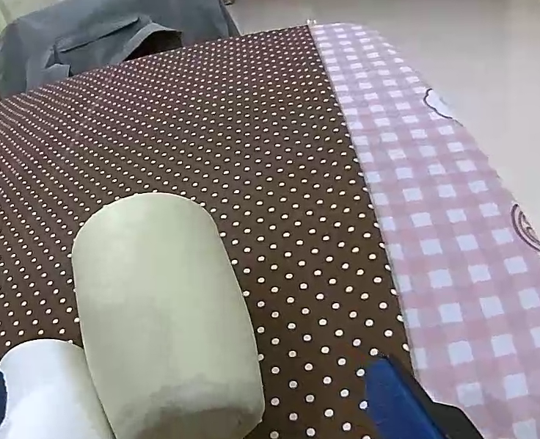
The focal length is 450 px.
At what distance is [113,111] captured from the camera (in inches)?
18.60

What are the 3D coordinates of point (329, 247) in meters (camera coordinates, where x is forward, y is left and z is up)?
(0.266, -0.035, -0.016)

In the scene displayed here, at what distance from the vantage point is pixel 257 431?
0.189 m

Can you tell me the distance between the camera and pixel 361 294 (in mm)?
236

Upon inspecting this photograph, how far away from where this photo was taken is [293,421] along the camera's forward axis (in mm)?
190

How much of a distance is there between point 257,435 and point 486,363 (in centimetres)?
11.4

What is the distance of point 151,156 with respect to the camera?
1.253 feet

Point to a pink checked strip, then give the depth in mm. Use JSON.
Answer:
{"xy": [463, 237], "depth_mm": 257}

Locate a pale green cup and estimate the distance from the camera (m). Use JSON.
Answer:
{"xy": [165, 324], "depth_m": 0.162}

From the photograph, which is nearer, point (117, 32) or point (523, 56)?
point (117, 32)

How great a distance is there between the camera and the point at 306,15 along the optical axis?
282.7 centimetres

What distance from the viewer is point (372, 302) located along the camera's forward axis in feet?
0.753

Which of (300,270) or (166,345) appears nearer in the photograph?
(166,345)

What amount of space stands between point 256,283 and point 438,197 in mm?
133

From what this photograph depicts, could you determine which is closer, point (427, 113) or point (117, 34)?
point (427, 113)

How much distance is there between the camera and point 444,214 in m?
0.273

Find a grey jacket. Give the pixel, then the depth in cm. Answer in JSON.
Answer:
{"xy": [109, 24], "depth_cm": 77.6}

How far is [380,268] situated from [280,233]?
0.226ft

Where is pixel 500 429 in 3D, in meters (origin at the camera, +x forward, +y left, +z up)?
(0.168, -0.107, -0.090)

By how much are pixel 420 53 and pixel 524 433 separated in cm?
230.2
